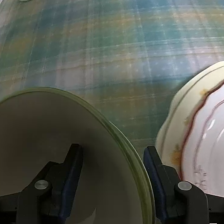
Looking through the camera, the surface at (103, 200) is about 116mm away.
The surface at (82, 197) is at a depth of 127mm.
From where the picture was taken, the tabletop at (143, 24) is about 245mm away.
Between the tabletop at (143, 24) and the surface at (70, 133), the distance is 205mm.
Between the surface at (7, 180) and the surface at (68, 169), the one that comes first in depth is the surface at (68, 169).
